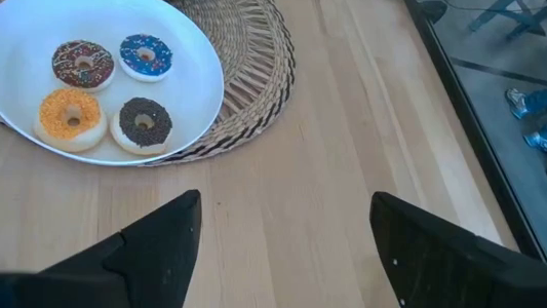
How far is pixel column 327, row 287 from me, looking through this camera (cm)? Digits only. 31.4
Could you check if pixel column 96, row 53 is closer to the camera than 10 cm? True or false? False.
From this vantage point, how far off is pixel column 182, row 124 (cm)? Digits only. 30.1
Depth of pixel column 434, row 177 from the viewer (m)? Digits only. 0.462
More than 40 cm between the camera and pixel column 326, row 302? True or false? False.
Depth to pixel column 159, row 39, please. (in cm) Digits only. 31.9
